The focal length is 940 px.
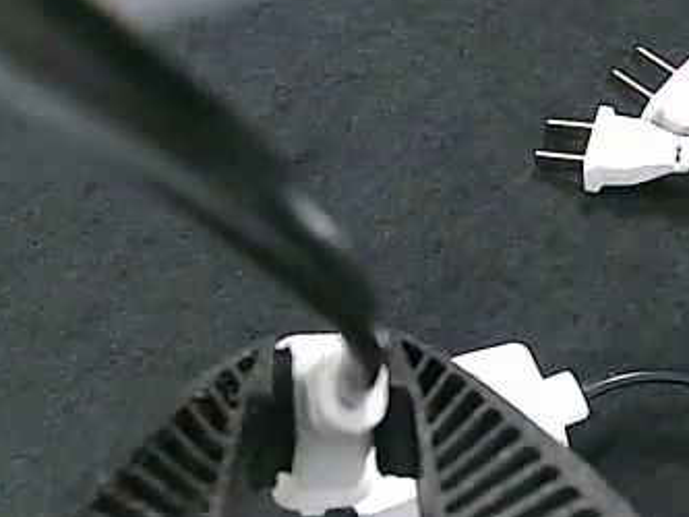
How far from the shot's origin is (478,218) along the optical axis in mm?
260

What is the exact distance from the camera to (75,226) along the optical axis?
0.27 meters

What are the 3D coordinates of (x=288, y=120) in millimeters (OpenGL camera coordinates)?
(-17, 42, -284)

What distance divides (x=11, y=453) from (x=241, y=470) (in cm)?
14.8

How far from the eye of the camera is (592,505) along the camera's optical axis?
0.10 metres

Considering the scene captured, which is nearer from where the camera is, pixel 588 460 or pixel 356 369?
pixel 356 369

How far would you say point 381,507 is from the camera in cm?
20.7

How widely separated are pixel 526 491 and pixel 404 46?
21.8 cm

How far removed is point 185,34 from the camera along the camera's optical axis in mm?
308

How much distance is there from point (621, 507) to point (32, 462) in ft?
0.58

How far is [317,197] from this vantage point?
268 millimetres

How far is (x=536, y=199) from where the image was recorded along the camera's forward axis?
262 millimetres

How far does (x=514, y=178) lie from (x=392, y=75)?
0.05m

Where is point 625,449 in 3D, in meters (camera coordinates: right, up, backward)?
(0.067, -0.046, -0.222)

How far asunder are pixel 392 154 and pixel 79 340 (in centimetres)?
10.1

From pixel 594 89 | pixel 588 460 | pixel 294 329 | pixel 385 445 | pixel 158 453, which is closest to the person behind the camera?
pixel 158 453

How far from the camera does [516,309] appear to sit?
24.5cm

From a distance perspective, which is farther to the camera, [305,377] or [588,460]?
[588,460]

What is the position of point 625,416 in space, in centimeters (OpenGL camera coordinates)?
(6.9, -3.9, -22.7)

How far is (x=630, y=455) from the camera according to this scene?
0.22m

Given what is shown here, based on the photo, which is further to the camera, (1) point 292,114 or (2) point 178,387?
(1) point 292,114

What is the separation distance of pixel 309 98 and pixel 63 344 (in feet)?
0.34

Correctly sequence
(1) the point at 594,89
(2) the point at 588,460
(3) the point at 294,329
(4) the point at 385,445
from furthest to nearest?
(1) the point at 594,89
(3) the point at 294,329
(2) the point at 588,460
(4) the point at 385,445
